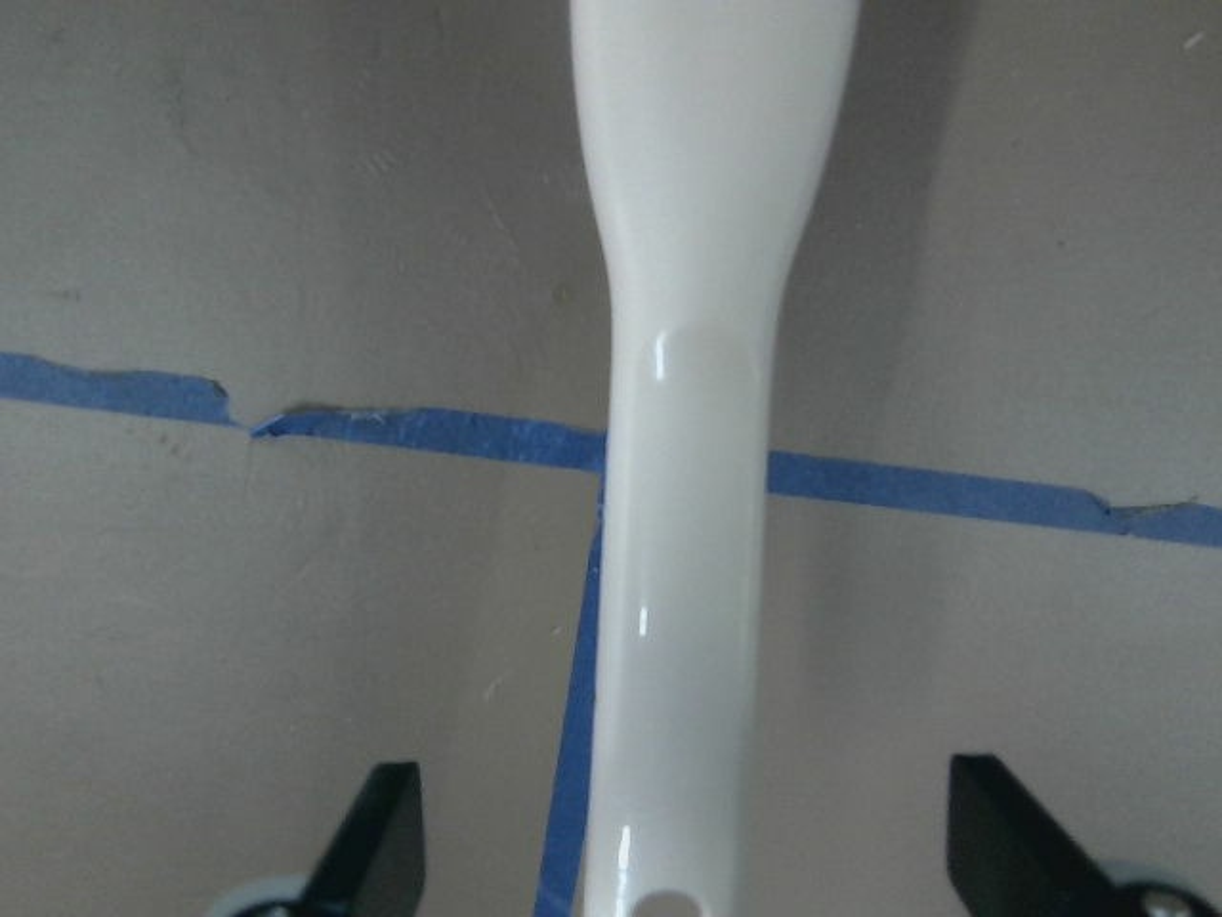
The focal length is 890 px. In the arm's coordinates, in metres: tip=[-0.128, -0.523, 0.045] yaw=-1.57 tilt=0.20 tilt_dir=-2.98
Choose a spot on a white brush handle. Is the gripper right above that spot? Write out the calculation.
White brush handle: at (707, 96)
Where the gripper would land: (681, 780)
Error right in the image ≈ 0.002 m
Error up in the image ≈ 0.114 m
Image right, in the arm's axes = (cos(yaw), sin(yaw)) = (cos(-1.57), sin(-1.57)) = (0.001, -1.000)
Image up, in the arm's axes = (-sin(yaw), cos(yaw)) = (1.000, 0.001)
Move = error right × image right + error up × image up = 0.002 × (0.001, -1.000) + 0.114 × (1.000, 0.001) = (0.114, -0.002) m
Target = tip + move = (-0.128, -0.523) + (0.114, -0.002) = (-0.014, -0.525) m
Length of the move = √(0.114² + (-0.002)²) = 0.114 m
Lined up (within 0.02 m)? 0.114 ≥ 0.02, so no
